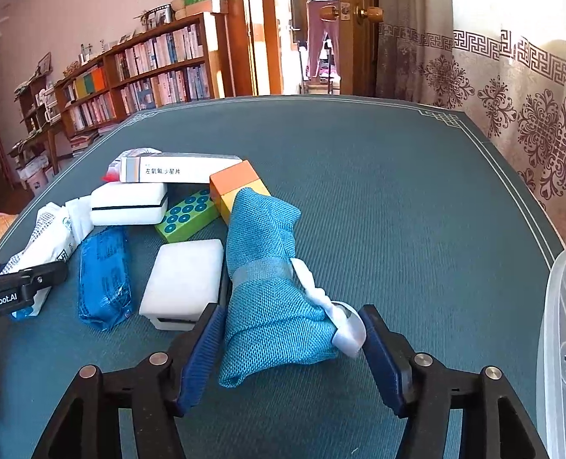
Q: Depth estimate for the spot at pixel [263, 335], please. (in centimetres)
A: 9.6 centimetres.
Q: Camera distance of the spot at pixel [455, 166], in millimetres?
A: 250 millimetres.
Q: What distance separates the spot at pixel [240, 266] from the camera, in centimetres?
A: 12.7 centimetres.
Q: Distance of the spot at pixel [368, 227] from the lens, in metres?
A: 0.189 metres.
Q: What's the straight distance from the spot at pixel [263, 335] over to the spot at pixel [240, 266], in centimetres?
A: 4.1 centimetres.
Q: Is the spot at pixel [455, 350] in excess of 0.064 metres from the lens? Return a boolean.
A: True
